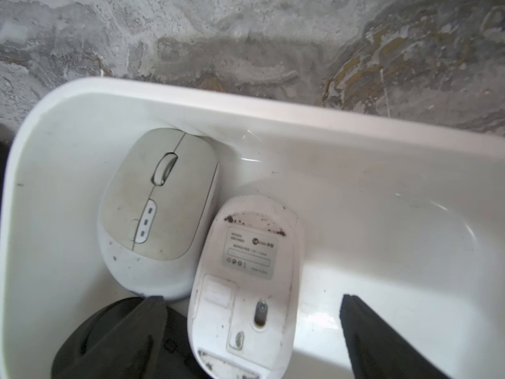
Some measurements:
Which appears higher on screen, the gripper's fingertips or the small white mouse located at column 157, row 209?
the small white mouse located at column 157, row 209
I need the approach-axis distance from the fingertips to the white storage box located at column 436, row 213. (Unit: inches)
1.5 in
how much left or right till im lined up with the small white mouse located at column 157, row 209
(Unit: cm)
5.2 cm left
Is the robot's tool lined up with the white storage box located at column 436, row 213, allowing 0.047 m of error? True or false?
false
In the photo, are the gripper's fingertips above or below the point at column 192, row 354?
above
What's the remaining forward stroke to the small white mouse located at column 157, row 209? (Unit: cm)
3.3 cm
